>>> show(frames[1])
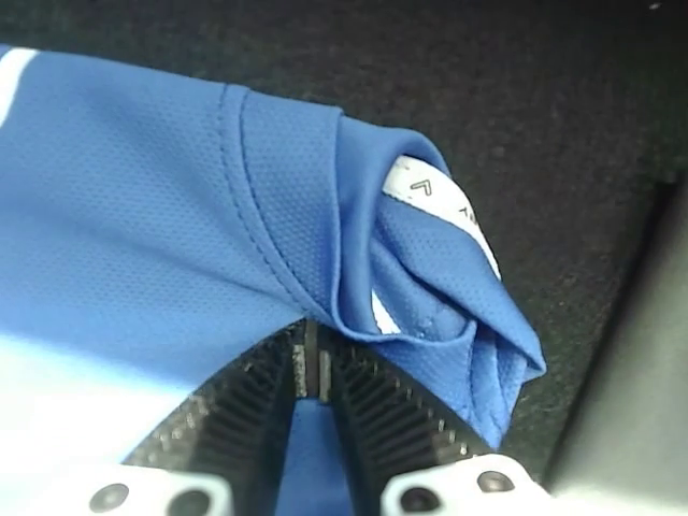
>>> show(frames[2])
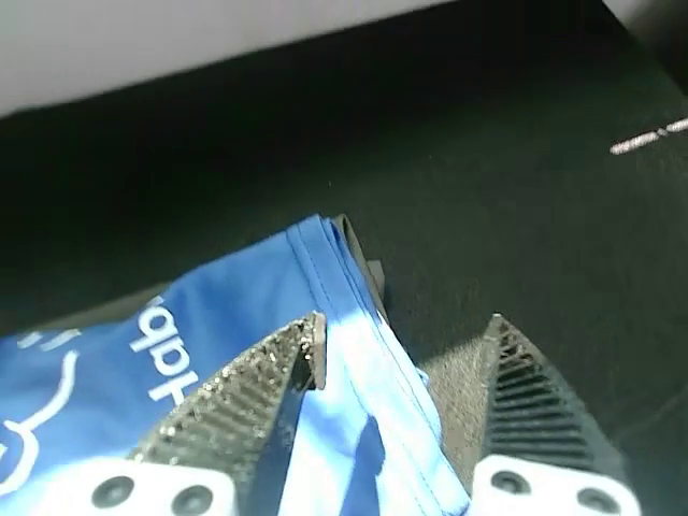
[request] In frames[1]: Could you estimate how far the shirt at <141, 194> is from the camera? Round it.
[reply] Approximately 11 centimeters
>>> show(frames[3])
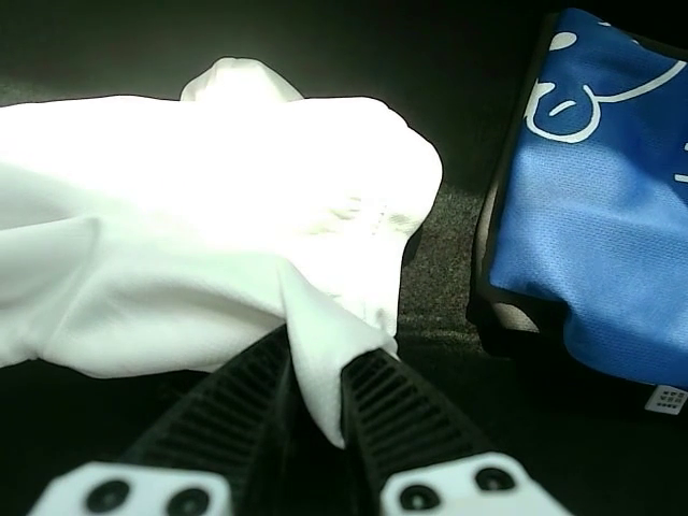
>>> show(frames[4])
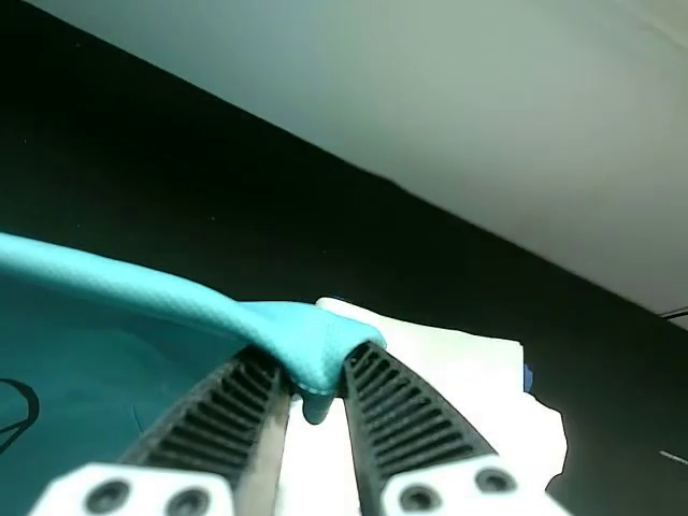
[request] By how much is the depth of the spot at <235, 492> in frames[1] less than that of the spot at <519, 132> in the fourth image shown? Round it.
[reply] 32 centimeters
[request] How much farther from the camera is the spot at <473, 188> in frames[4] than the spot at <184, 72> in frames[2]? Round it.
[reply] 15 centimeters
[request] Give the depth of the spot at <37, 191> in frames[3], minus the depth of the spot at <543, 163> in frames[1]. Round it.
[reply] 4 centimeters
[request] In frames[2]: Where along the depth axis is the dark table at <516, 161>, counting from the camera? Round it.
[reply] Approximately 30 centimeters
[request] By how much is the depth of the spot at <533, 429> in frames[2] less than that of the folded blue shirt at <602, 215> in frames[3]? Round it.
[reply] 9 centimeters
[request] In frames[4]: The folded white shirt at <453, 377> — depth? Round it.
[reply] Approximately 35 centimeters
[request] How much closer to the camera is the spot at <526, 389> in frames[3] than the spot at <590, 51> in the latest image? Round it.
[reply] 10 centimeters
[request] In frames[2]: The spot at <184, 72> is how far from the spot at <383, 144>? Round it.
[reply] Approximately 13 centimeters
